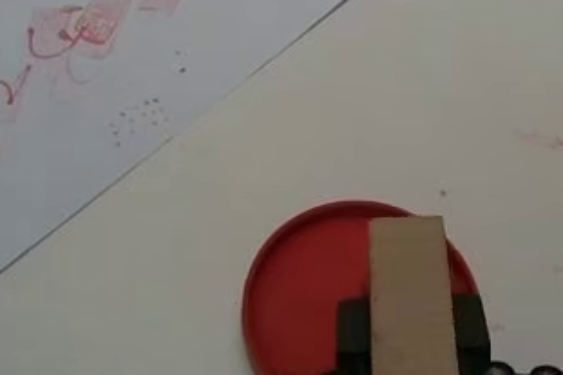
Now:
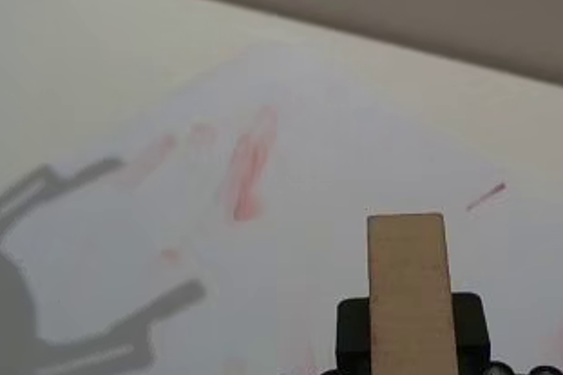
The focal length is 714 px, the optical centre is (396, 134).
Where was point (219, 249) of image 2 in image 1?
out of view
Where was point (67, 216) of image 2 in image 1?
out of view
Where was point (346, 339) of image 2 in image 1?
on the gripper
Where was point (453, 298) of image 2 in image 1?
on the gripper
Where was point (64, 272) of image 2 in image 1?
out of view
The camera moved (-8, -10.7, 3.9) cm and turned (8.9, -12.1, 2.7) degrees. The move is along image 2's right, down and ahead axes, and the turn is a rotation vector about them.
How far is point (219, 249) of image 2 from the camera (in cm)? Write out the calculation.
Match in image 1: out of view, so can't triangulate
Estimated depth ≈ 28.5 cm
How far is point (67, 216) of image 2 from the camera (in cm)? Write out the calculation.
Match in image 1: out of view, so can't triangulate
Estimated depth ≈ 29.6 cm
